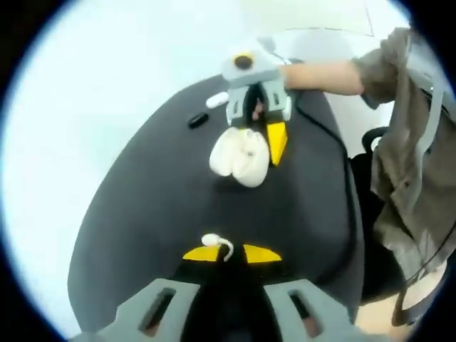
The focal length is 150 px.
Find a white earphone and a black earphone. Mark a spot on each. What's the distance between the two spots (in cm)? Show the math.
White earphone: pixel (217, 100), depth ~ 32.0 cm
Black earphone: pixel (197, 120), depth ~ 29.6 cm
Gap in the image plane ~ 7.2 cm
Depth gap = 32.0 - 29.6 = 2.4 cm
Straight-line distance = sqrt(gap in the image plane**2 + depth gap**2) = sqrt(7.2**2 + 2.4**2) = 7.6 cm
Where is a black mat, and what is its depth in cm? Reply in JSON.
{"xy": [157, 206], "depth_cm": 19.8}
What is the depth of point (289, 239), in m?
0.112
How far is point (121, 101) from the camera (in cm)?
45.9
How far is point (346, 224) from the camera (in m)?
0.097
